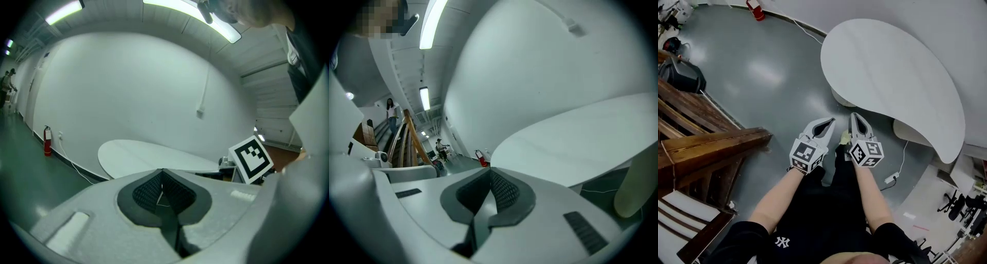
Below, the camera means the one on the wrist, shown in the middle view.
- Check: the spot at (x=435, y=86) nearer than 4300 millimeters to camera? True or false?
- True.
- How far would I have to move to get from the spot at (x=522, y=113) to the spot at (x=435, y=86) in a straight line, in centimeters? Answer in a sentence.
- The vector from the spot at (x=522, y=113) to the spot at (x=435, y=86) has a length of 249.5 centimeters.
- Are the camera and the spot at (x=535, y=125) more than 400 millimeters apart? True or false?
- True.
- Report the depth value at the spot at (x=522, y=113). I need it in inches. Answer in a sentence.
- From where the picture was taken, the spot at (x=522, y=113) is about 28.5 inches away.
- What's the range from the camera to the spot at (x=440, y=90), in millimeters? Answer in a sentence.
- The z-distance from the camera to the spot at (x=440, y=90) is 2069 millimeters.
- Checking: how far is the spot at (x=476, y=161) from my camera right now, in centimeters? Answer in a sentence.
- In camera coordinates, the spot at (x=476, y=161) has a depth of 245.6 centimeters.
